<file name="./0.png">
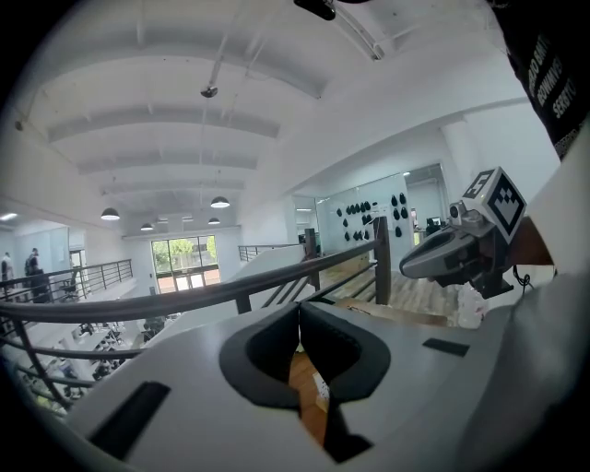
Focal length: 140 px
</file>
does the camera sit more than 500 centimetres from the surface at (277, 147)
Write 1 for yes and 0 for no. 0
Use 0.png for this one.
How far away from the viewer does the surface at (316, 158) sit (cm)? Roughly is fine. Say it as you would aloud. two hundred seventeen centimetres
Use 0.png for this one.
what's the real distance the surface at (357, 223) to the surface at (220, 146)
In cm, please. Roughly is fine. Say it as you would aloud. four hundred thirty-one centimetres
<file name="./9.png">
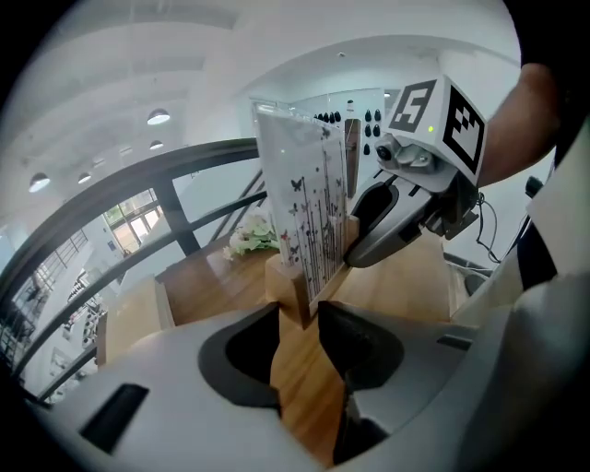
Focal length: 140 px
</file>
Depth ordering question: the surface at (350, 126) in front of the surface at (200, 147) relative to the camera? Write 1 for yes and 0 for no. 0
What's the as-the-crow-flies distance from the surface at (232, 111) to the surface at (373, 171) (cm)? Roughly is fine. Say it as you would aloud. three hundred forty-four centimetres
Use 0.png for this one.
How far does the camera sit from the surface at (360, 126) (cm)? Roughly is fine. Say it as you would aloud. one hundred forty-six centimetres
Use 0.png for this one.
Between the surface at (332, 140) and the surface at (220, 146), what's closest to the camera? the surface at (332, 140)
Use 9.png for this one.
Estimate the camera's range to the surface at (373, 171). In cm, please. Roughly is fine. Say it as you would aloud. two hundred eighty-seven centimetres
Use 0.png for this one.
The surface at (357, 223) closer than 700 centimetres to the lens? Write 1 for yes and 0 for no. 1
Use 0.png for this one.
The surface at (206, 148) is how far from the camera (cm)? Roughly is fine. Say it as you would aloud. two hundred ninety-seven centimetres
